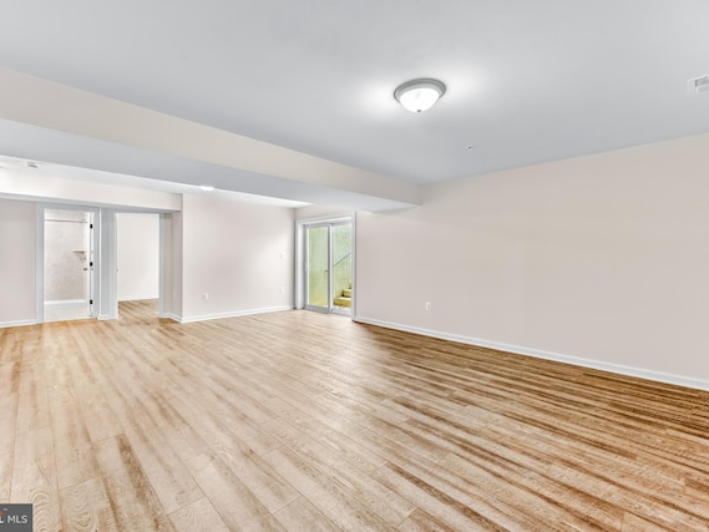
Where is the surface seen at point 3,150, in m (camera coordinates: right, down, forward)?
(-2.95, -0.97, 2.64)

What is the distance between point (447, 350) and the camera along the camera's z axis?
4463 millimetres

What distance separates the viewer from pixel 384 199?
4.88m

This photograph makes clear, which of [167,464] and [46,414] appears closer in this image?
[167,464]

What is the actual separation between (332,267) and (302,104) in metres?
4.99

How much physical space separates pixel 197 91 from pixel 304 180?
157 cm

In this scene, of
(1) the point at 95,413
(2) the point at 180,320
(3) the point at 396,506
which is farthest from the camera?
(2) the point at 180,320

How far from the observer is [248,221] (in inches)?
278

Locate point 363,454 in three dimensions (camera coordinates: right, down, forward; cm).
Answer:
(5, 119, 206)

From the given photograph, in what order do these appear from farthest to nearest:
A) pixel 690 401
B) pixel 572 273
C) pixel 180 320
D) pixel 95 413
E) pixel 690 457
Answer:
pixel 180 320 > pixel 572 273 > pixel 690 401 > pixel 95 413 > pixel 690 457

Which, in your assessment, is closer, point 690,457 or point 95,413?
point 690,457

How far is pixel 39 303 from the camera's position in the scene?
224 inches

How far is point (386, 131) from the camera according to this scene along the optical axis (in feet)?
10.2

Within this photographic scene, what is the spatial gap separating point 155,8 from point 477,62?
5.84 feet

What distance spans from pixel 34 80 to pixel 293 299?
612 centimetres

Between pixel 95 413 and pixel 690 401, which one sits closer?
pixel 95 413

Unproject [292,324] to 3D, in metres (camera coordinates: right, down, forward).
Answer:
(-1.17, 1.09, 6.02)

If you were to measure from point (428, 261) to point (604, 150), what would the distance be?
257cm

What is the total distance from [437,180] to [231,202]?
13.9 feet

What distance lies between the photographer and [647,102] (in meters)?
2.59

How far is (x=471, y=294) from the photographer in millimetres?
4789

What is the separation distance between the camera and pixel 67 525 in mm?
1437

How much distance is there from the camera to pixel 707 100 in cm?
255
